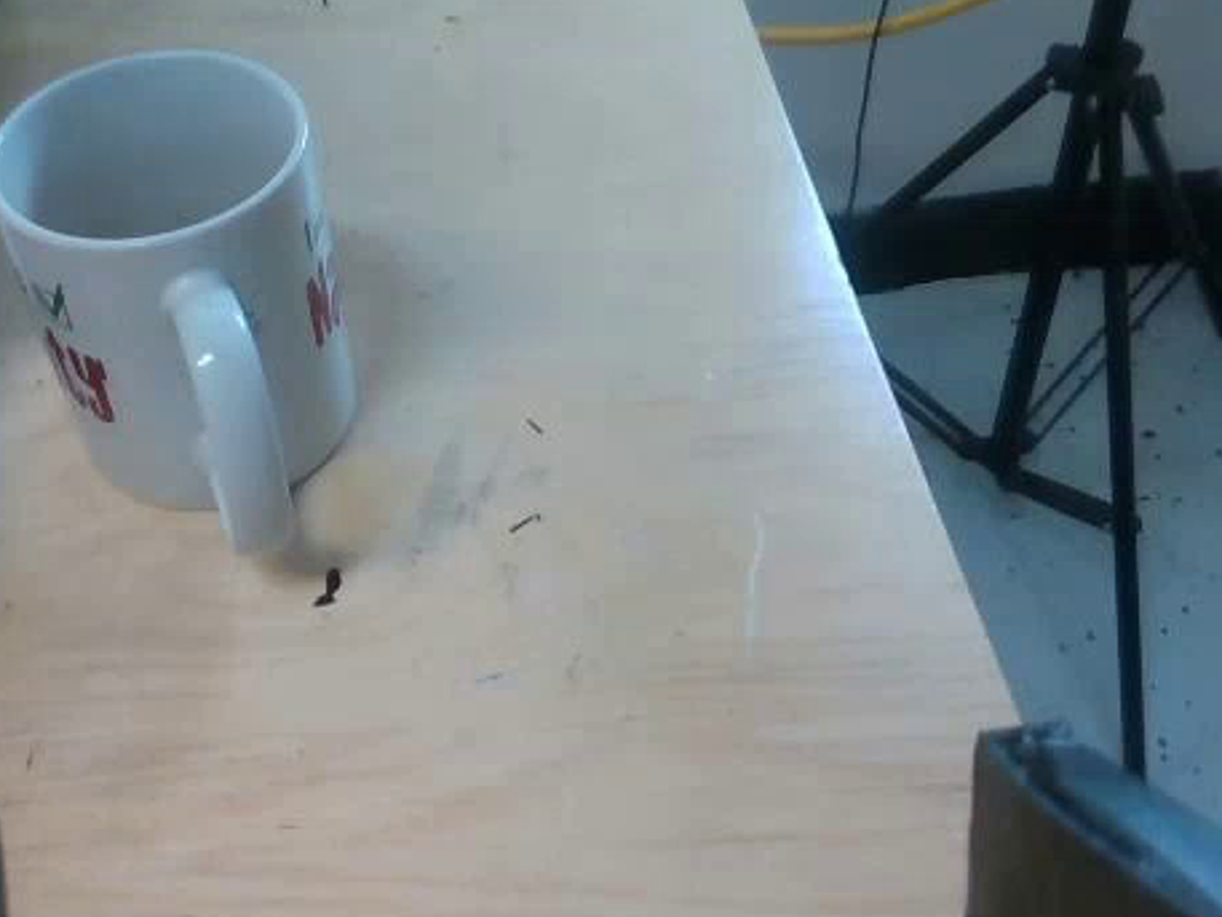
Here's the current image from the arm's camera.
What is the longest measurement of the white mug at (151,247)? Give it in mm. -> 122 mm
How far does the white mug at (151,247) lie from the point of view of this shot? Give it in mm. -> 383 mm
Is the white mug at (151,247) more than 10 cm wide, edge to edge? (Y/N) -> N
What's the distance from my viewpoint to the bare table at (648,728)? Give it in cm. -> 39.3 cm
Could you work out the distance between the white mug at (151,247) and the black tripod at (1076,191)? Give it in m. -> 1.004 m
